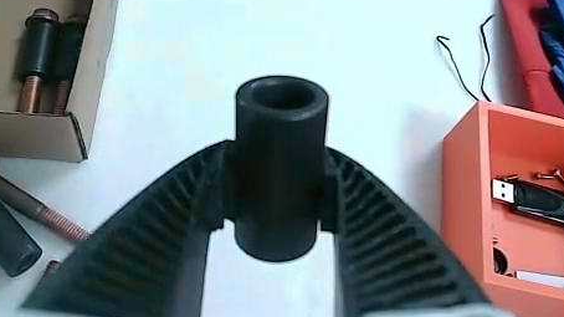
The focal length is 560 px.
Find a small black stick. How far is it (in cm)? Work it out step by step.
Position in the image: (539, 203)
Edge pixels: (535, 217), (545, 188)
Size in the image = sqrt((545 - 535)**2 + (217 - 188)**2) = 31 px
Actual size ~ 1.8 cm
Distance = focal length * actual size / size in the image = 560 * 1.8 / 31 = 32.5 cm
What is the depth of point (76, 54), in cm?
31.8
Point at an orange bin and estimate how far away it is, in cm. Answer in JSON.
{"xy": [471, 205], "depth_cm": 28.5}
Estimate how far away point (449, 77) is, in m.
0.375
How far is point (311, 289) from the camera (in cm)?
28.8
